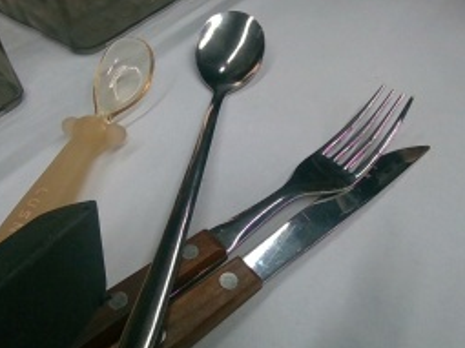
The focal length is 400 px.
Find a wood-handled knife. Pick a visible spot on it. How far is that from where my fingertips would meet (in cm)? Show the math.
Where the fingertips would meet: pixel (292, 213), depth ≈ 11.4 cm
Wood-handled knife: pixel (219, 283), depth ≈ 12.6 cm
Forward = object depth - fingertip depth = 12.6 - 11.4 = 1.2 cm
Right of the fingertips ≈ -2.2 cm
Down from the fingertips ≈ 2.3 cm
Straight-line distance = √(forward² + right² + down²) = √(1.2² + (-2.2)² + 2.3²) = 3.4 cm
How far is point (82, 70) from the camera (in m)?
0.203
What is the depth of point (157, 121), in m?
0.183
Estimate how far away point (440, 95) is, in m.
0.213
